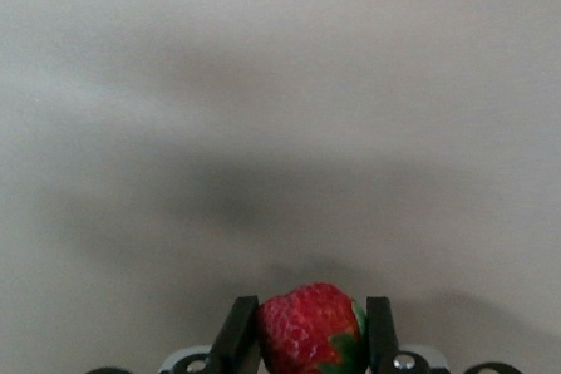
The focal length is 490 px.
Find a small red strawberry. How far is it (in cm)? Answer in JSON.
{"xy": [311, 328], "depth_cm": 13.5}
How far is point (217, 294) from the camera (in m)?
0.240
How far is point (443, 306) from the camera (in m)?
0.208
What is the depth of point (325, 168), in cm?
22.8
